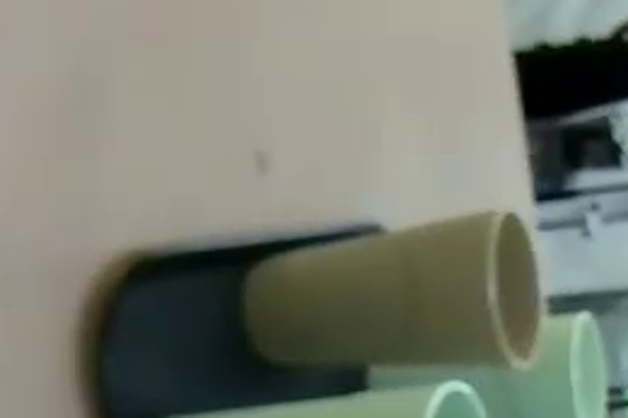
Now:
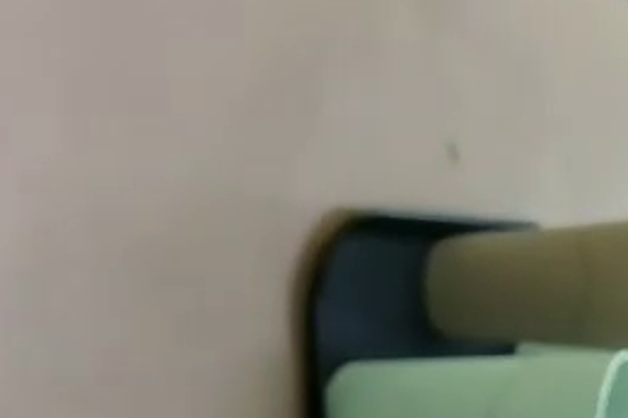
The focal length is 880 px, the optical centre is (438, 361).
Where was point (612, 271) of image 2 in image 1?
[436, 280]
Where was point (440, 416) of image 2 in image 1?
out of view
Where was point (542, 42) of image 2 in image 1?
[364, 21]
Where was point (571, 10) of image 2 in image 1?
out of view
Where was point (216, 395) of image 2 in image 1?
out of view
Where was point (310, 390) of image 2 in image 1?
out of view
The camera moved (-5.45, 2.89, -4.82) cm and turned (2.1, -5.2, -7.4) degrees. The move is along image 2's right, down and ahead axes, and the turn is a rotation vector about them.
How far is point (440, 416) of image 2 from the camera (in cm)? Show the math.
Match in image 1: out of view, so can't triangulate
Depth by eye ≈ 42.9 cm
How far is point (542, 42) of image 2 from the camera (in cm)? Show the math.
Match in image 1: (364, 21)
Lens distortion: too large to triangulate
Depth by eye ≈ 73.3 cm
